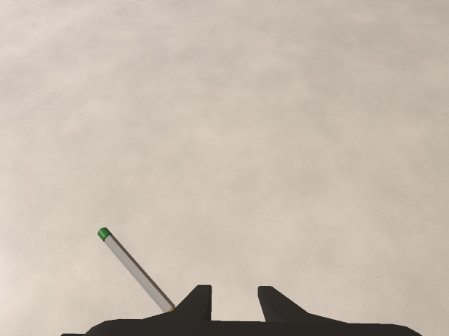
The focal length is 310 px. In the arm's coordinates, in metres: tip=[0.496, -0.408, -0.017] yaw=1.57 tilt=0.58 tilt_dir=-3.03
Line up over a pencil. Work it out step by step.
Pencil: at (136, 270)
Going straight down, the gripper lands at: (235, 316)
Error right in the image ≈ -0.065 m
Error up in the image ≈ 0.027 m
Image right, in the arm's axes = (cos(yaw), sin(yaw)) = (cos(1.57), sin(1.57)) = (0.001, 1.000)
Image up, in the arm's axes = (-sin(yaw), cos(yaw)) = (-1.000, 0.001)
Move = error right × image right + error up × image up = -0.065 × (0.001, 1.000) + 0.027 × (-1.000, 0.001) = (-0.027, -0.065) m
New position = tip + move = (0.496, -0.408) + (-0.027, -0.065) = (0.469, -0.473) m
Length of the move = √((-0.027)² + (-0.065)²) = 0.070 m
Already lined up (within 0.02 m)? 0.070 ≥ 0.02, so no
